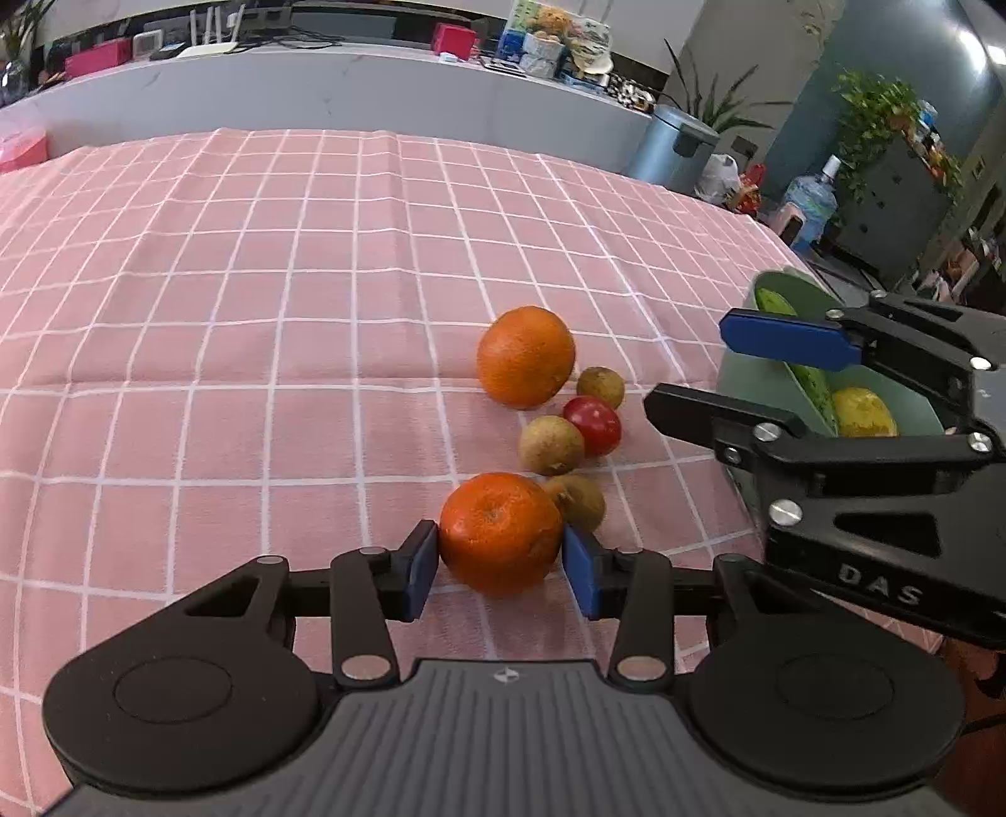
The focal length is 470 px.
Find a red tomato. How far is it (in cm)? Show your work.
Pixel: (591, 415)
Opposite edges: (579, 397), (611, 450)
Size in pixels = sqrt((611 - 579)^2 + (450 - 397)^2) = 62 px
Actual size ≈ 2.8 cm
Distance from the camera = focal length * actual size / size in pixels = 470 * 2.8 / 62 = 21.2 cm
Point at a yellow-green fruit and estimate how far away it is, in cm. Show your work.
Pixel: (598, 381)
Opposite edges: (580, 375), (624, 394)
Size in pixels = sqrt((624 - 580)^2 + (394 - 375)^2) = 48 px
Actual size ≈ 2.3 cm
Distance from the camera = focal length * actual size / size in pixels = 470 * 2.3 / 48 = 22.5 cm
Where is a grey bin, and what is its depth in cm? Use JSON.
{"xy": [676, 148], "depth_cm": 125.2}
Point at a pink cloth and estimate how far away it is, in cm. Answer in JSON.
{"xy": [243, 327], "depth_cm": 20.4}
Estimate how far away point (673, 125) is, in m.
1.211
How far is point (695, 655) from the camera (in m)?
0.166
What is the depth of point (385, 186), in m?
0.323
